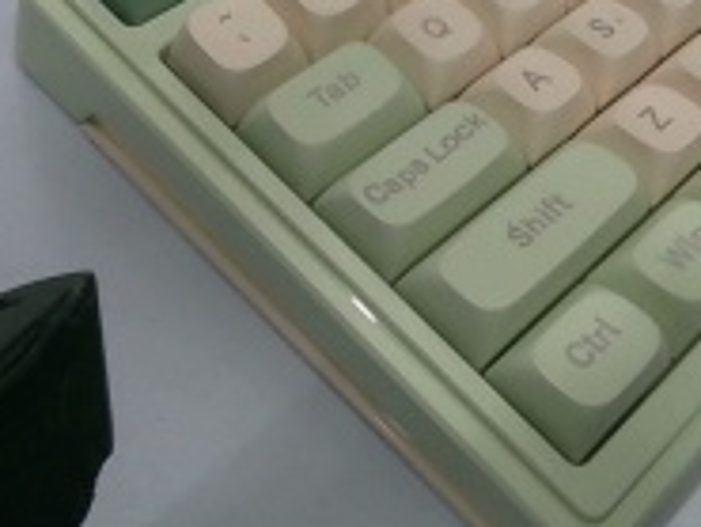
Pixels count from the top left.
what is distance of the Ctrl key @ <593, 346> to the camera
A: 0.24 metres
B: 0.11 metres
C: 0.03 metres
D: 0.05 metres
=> B
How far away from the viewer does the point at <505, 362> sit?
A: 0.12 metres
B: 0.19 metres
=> A
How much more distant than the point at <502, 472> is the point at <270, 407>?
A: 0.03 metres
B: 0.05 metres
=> A
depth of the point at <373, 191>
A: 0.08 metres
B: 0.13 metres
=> B
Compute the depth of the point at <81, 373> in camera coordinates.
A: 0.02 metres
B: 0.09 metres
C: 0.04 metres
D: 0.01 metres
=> B
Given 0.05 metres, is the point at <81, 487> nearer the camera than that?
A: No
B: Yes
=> A
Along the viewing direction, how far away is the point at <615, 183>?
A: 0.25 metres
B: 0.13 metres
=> B
